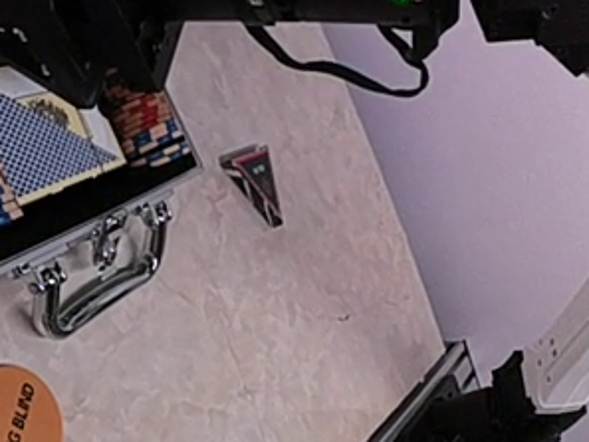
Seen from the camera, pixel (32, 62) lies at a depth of twenty-six centimetres.
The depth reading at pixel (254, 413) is forty-three centimetres.
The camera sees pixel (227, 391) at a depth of forty-one centimetres.
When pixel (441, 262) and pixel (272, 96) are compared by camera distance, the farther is pixel (441, 262).
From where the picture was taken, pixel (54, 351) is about thirty centimetres away.
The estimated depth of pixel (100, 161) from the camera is thirty-four centimetres.
